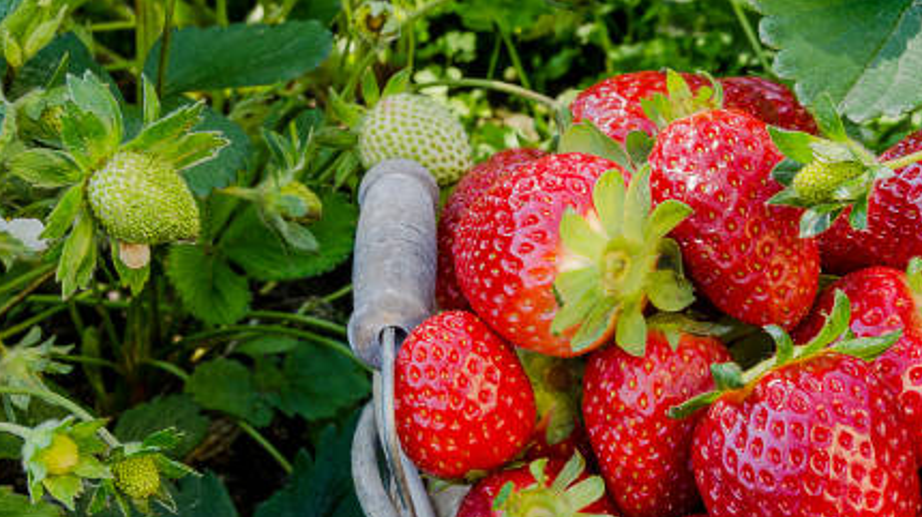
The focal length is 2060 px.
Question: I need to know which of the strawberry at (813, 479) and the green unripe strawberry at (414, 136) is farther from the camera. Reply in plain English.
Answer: The green unripe strawberry lies farther out.

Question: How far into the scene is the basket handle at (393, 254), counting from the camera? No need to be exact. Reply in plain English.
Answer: 405 mm, roughly.

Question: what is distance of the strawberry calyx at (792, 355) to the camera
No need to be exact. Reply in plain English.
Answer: Maybe 362 mm.

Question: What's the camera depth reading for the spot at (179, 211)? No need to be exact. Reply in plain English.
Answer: The depth is 372 mm.

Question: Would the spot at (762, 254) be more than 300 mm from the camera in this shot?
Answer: yes

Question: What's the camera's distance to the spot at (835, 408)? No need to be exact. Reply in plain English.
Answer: Somewhere near 361 mm.

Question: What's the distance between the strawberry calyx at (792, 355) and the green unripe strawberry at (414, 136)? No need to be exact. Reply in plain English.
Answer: ~119 mm

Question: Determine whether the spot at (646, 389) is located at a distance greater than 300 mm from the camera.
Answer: yes

